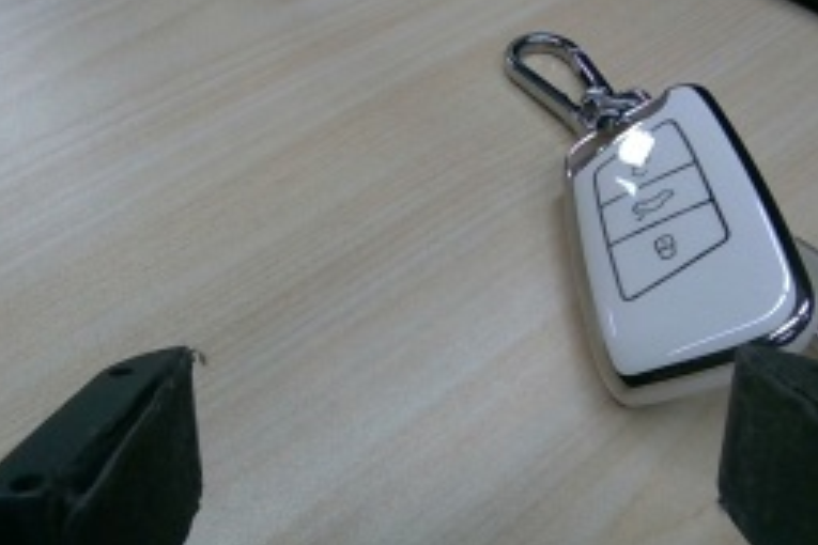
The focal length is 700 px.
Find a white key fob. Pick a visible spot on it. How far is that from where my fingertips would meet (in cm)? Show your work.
Where the fingertips would meet: at (466, 379), depth ≈ 11.4 cm
White key fob: at (694, 277), depth ≈ 13.0 cm
Ahead = object depth − fingertip depth = 13.0 − 11.4 = 1.6 cm
Right of the fingertips ≈ 4.4 cm
Down from the fingertips ≈ -1.8 cm
Straight-line distance = √(ahead² + right² + down²) = √(1.6² + 4.4² + (-1.8)²) = 5.0 cm
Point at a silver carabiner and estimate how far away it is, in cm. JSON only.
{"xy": [579, 117], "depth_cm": 17.6}
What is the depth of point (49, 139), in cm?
18.6
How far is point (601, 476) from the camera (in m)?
0.134
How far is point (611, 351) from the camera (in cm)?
13.6
